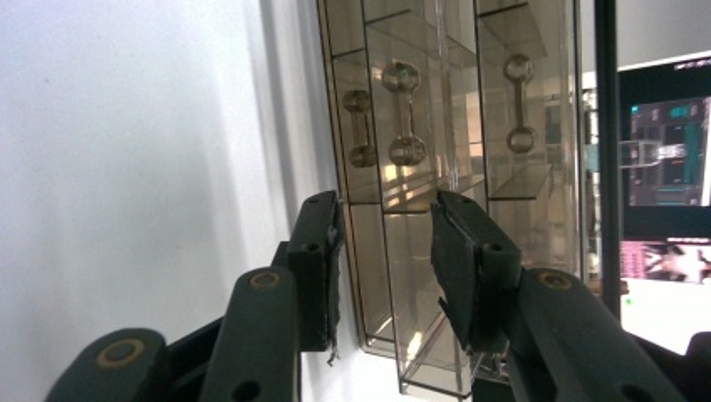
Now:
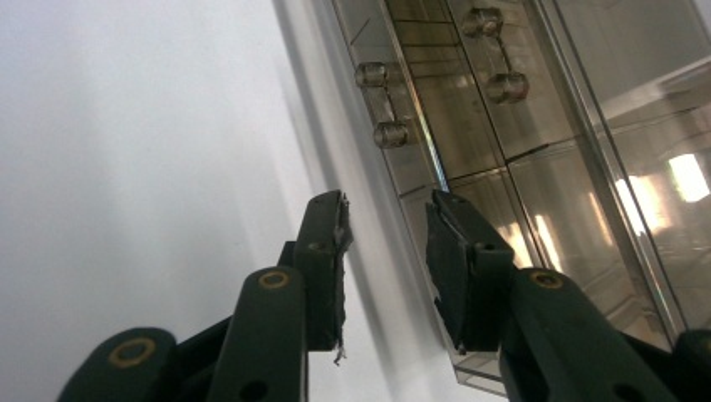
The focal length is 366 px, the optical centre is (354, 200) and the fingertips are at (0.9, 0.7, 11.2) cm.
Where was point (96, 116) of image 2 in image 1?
out of view
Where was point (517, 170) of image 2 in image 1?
[496, 209]
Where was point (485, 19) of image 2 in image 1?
[525, 68]
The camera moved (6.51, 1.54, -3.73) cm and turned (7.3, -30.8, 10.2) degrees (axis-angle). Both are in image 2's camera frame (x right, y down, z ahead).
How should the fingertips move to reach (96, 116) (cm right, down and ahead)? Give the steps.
In image 1: out of view, so can't triangulate
Estimated depth ~ 15.0 cm
Right of the camera = (x - centre x) * depth / focal length = (96 - 354) * 15.0 / 366 = -10.6 cm
Down from the camera = (y - centre y) * depth / focal length = (116 - 200) * 15.0 / 366 = -3.4 cm
Offset = (right, down, depth) - fingertips = (-10.6, -3.4, 15.0) - (0.9, 0.7, 11.2) = (-11.5, -4.1, 3.8) cm
Between the fingers? no
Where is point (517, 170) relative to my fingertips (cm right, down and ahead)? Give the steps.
In image 1: (496, 209)
Lens distortion: small
Without the rotation = (496, 209) rotated by (-7.3, 30.8, -10.2) degrees = (829, 211)
Disparity in x = 829 - 517 = 312 px
Pixels from centre = 829 - 354 = 475 px
Depth = (focal length * move right - pixels from centre * move ahead) / disparity = (366 * 6.51 - 475 * (-3.73)) / 312 = (2382.66 - (-1771.75)) / 312 = 4154.41 / 312 = 13.3 cm
Right of the camera = (x - centre x) * depth / focal length = (517 - 354) * 13.3 / 366 = 5.9 cm
Down from the camera = (y - centre y) * depth / focal length = (170 - 200) * 13.3 / 366 = -1.1 cm
Offset = (right, down, depth) - fingertips = (5.9, -1.1, 13.3) - (0.9, 0.7, 11.2) = (5.0, -1.8, 2.1) cm
Between the fingers? no
